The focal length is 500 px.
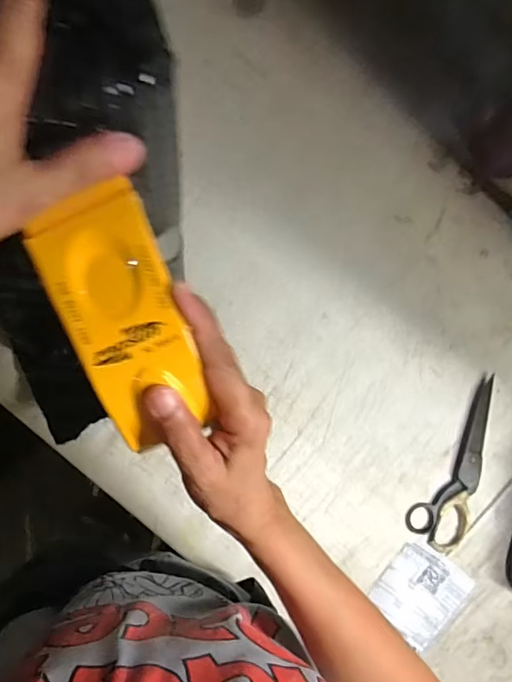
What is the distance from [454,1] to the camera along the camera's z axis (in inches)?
27.37

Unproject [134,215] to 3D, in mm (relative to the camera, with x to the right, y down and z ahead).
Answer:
(-61, -56, 254)

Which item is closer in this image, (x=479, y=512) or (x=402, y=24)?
(x=479, y=512)

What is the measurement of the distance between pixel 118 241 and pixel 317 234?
1.378 feet

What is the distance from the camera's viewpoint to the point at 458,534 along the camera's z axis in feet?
1.919

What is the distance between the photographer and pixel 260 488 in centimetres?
29.0

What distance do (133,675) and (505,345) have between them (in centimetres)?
57.1

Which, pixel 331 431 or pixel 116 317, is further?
pixel 331 431

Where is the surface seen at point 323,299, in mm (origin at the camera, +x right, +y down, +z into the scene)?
(72, -37, 630)

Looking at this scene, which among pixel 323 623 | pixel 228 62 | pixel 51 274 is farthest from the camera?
pixel 228 62

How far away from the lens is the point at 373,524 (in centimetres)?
57.9

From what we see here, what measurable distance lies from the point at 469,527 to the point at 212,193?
0.483 metres

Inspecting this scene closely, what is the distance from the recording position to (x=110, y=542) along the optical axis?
1.963 feet

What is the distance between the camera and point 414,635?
0.551 metres

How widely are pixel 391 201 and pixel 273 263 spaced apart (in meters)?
0.152

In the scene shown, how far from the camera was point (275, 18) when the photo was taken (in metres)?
0.681

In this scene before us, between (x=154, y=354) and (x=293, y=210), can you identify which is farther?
(x=293, y=210)

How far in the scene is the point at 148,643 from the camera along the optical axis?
257mm

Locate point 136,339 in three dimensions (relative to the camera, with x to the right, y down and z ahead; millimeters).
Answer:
(-60, 1, 246)

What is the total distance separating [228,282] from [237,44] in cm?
26.0

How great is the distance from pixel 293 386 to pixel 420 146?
1.010 ft

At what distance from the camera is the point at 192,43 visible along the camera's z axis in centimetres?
64.0

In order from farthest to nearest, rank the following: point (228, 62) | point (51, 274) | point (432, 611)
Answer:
point (228, 62) → point (432, 611) → point (51, 274)
